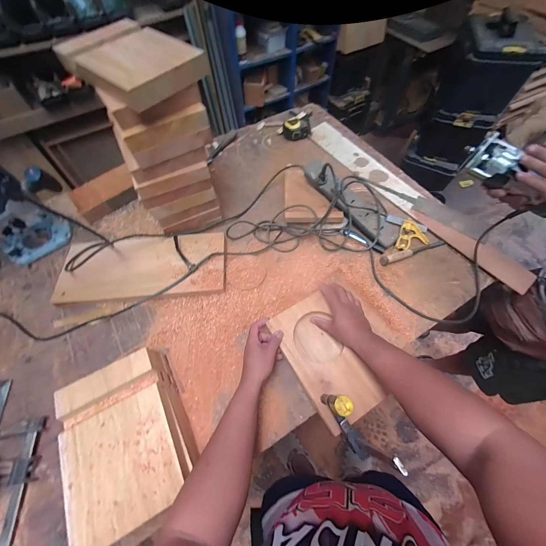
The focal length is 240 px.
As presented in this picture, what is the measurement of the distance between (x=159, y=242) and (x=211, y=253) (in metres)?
0.156

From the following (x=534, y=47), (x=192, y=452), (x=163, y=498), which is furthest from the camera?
(x=534, y=47)

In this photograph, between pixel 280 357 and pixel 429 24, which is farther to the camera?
pixel 429 24

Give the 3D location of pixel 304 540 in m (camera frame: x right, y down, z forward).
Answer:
(0.033, 0.277, 0.246)

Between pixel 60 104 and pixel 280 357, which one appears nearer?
pixel 280 357

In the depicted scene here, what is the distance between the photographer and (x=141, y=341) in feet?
1.903

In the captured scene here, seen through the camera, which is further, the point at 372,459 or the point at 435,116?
the point at 435,116

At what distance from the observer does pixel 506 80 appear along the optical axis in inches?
48.89

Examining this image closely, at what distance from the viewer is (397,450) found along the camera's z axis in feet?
3.751

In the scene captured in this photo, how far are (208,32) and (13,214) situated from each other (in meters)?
1.422

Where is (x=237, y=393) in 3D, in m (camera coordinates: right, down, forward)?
(-0.067, 0.225, 0.445)

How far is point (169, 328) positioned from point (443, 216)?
34.68 inches

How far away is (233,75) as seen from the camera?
59.65 inches

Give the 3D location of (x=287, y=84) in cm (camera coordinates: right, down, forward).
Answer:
(10.5, -137.7, 173.9)

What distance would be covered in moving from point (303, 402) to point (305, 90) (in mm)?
2134

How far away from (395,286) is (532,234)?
2.248 metres

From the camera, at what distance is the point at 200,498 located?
12.60 inches

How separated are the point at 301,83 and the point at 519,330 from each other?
1.980m

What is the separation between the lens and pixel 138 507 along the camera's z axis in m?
0.361

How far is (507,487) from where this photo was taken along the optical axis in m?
0.220

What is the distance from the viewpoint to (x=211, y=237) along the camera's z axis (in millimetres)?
678

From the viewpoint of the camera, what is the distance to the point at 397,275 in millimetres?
653

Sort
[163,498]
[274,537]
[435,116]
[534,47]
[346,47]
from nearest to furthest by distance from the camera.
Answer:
1. [274,537]
2. [163,498]
3. [534,47]
4. [435,116]
5. [346,47]
